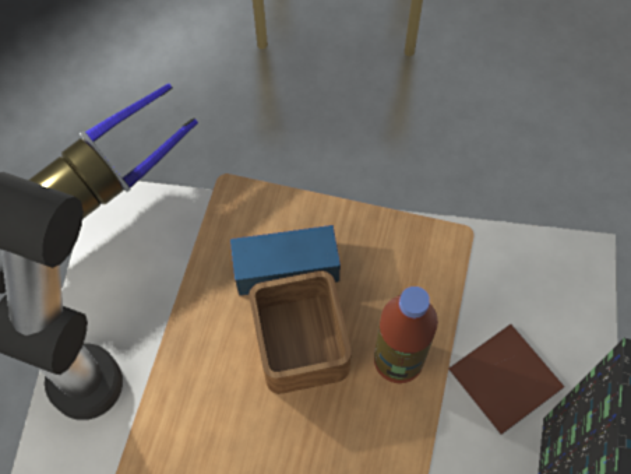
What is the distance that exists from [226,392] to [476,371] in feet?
1.01

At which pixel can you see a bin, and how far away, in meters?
(300, 332), 1.053 meters

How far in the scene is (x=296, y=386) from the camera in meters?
1.01

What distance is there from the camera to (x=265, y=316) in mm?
1062

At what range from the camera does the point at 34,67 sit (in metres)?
2.14

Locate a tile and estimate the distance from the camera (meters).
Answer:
(506, 378), 1.022 meters

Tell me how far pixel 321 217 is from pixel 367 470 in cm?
34.0

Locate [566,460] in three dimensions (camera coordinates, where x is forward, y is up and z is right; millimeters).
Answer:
(858, -231, 259)

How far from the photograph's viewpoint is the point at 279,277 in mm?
1044

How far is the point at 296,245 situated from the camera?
1.05 meters

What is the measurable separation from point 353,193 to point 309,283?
96.9 centimetres

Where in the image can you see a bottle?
(405,336)

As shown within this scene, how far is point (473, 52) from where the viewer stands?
84.87 inches

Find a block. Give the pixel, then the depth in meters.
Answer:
(284, 256), 1.044 meters

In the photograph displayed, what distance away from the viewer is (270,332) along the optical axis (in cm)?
105.3

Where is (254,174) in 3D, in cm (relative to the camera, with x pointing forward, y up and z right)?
(200.2, 15.0, -14.6)

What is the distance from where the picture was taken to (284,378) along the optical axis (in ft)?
3.16

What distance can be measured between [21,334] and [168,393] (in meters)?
0.25
